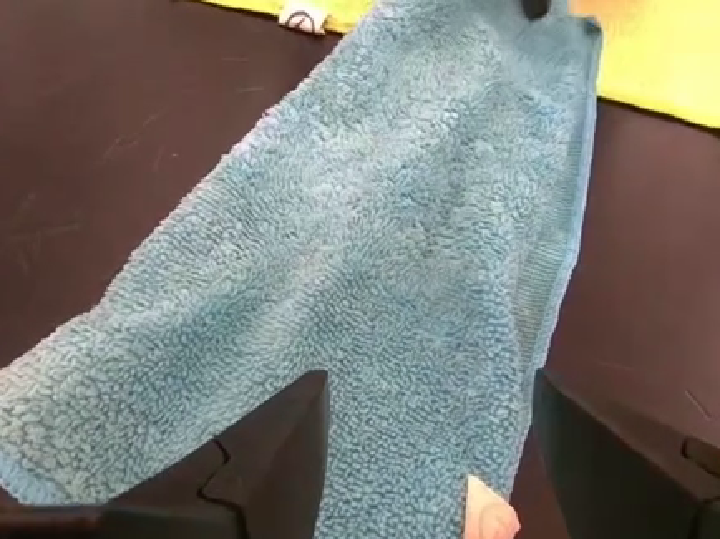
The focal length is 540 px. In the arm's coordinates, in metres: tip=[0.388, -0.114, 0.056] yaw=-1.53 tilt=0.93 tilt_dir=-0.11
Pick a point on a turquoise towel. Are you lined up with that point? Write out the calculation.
Turquoise towel: pixel (360, 256)
Spot straight below the gripper: (381, 472)
Gap right in the image ≈ -0.009 m
Gap up in the image ≈ 0.071 m
Image right, in the arm's axes = (cos(yaw), sin(yaw)) = (cos(-1.53), sin(-1.53)) = (0.041, -0.999)
Image up, in the arm's axes = (-sin(yaw), cos(yaw)) = (0.999, 0.041)
Move = gap right × image right + gap up × image up = -0.009 × (0.041, -0.999) + 0.071 × (0.999, 0.041) = (0.071, 0.012) m
New position = tip + move = (0.388, -0.114) + (0.071, 0.012) = (0.459, -0.102) m
Distance to move = √(0.071² + 0.012²) = 0.072 m
Lined up (within 0.02 m)? 0.072 ≥ 0.02, so no
